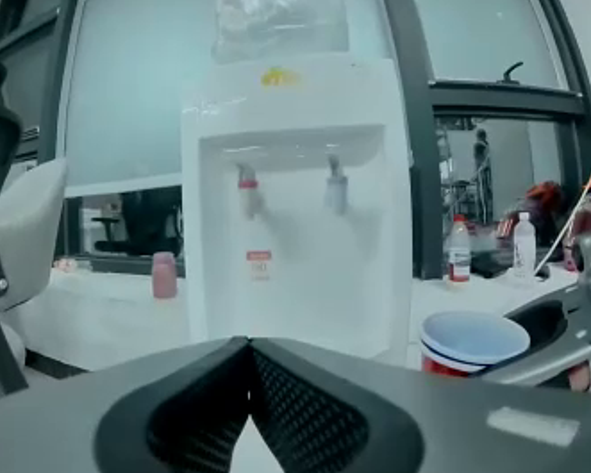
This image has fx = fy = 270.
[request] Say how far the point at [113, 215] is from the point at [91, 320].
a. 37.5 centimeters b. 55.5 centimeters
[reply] b. 55.5 centimeters
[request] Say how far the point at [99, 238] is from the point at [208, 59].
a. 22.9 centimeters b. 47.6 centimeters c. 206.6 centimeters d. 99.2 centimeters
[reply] d. 99.2 centimeters
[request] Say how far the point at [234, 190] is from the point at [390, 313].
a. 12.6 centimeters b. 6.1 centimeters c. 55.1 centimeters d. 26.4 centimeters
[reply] d. 26.4 centimeters
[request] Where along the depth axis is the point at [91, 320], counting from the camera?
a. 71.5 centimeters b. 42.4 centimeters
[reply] a. 71.5 centimeters
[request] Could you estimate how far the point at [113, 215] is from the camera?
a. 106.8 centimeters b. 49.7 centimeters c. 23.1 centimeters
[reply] a. 106.8 centimeters
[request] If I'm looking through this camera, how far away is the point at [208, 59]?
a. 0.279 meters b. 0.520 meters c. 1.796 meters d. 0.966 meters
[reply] d. 0.966 meters
